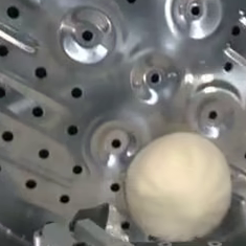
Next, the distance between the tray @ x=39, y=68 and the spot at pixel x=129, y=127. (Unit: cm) My estimate is 6.9 cm.
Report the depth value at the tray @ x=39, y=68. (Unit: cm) Roughly 22.1 cm from the viewpoint.
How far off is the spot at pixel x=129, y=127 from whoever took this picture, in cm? 24.0 cm, roughly.
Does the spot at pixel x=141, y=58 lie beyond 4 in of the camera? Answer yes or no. Yes.
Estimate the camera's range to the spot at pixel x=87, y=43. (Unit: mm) About 222 mm.
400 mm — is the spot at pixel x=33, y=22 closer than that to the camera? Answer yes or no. Yes.
